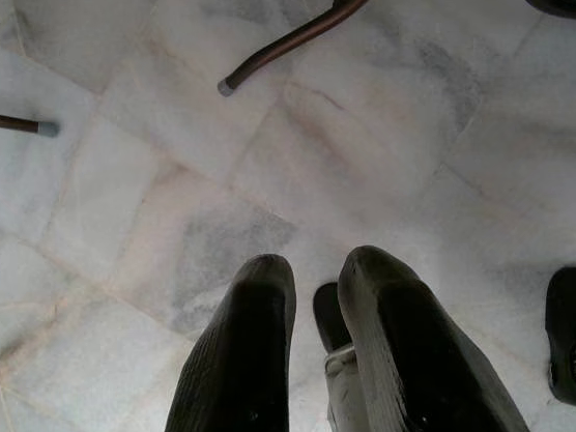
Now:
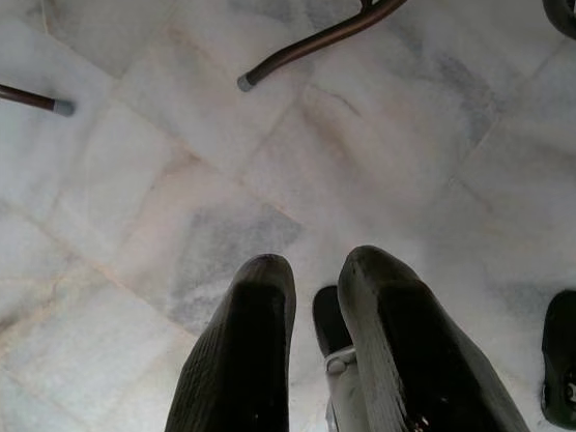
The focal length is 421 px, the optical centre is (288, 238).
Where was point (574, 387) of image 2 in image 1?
out of view
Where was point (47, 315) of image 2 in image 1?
[51, 336]
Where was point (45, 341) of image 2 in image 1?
[51, 362]
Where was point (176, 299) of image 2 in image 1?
[176, 310]
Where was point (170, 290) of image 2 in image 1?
[169, 301]
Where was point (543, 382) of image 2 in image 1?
[549, 361]
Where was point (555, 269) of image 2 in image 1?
[552, 247]
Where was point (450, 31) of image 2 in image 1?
[426, 16]
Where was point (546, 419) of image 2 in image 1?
[555, 397]
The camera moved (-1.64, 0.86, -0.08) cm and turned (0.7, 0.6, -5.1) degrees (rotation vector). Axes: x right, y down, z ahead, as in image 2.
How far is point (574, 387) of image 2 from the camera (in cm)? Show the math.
Same point in image 1: out of view, so can't triangulate
Depth ≈ 56.2 cm
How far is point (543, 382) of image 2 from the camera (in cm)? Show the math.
Same point in image 1: (549, 361)
Lens distortion: small
Corrected for the turn = (549, 361) rotated by (-0.7, -0.6, 5.1) degrees = (532, 388)
Shift in x = 532 - 543 = -11 px
Pixels from centre = 532 - 288 = 244 px
Depth = (focal length × move right - pixels from centre × move ahead) / shift = (421 × (-1.64) - 244 × (-0.08)) / (-11) = (-690.44 - (-19.52)) / (-11) = -670.92 / (-11) = 61.0 cm
